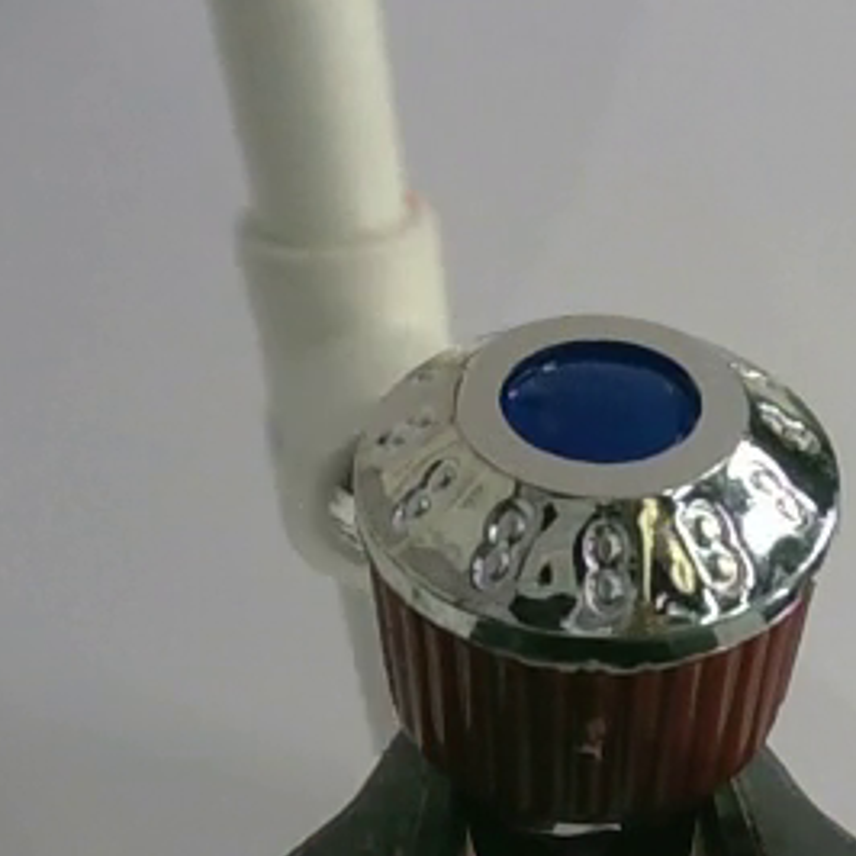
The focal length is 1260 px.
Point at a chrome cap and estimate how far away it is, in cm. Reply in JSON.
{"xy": [593, 493], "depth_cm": 9.6}
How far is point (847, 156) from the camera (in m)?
0.688
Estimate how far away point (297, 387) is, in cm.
20.7
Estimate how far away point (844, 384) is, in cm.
72.9
